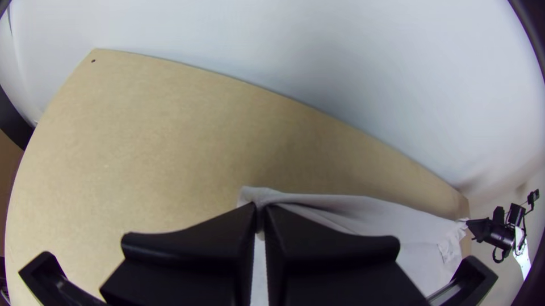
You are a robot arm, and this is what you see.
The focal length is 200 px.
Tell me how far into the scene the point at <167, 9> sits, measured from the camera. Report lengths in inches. 6 inches.
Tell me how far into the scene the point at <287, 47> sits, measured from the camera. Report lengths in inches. 8 inches.
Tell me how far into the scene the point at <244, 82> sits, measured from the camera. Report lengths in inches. 9 inches.
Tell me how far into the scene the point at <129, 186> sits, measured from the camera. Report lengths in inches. 5 inches.
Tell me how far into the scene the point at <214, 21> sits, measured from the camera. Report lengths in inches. 7 inches.
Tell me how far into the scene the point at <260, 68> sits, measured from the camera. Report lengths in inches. 9 inches.
